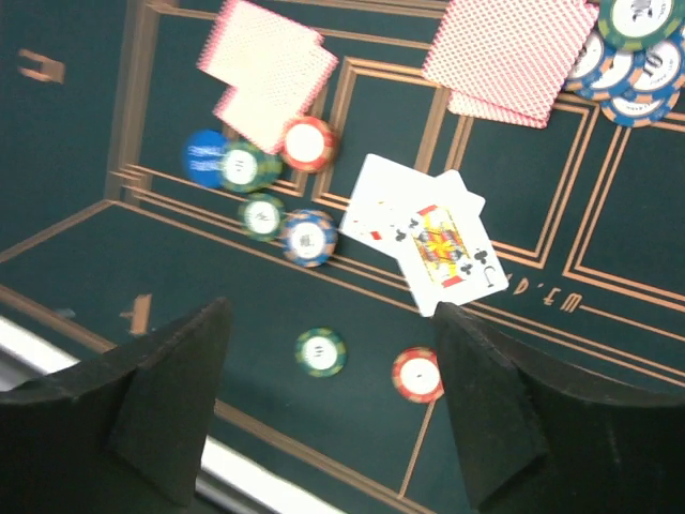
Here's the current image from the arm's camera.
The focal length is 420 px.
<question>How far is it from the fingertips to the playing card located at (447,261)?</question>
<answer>168 mm.</answer>
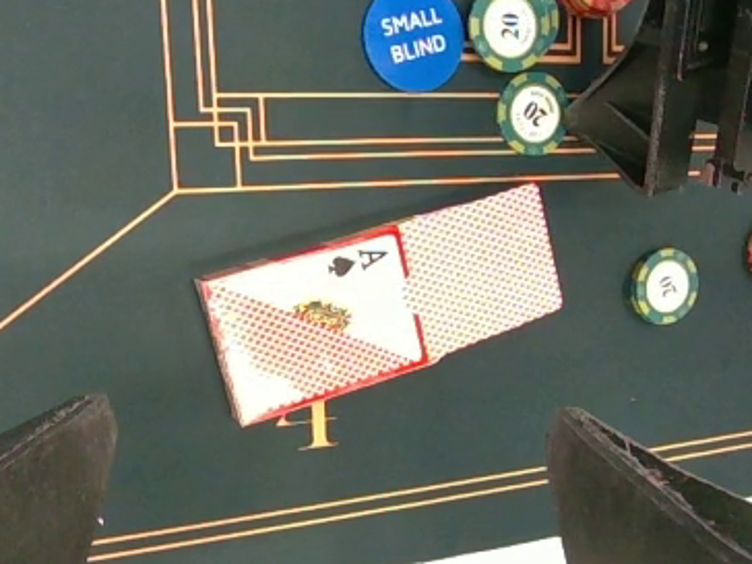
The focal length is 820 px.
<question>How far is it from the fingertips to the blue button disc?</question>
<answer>266 mm.</answer>
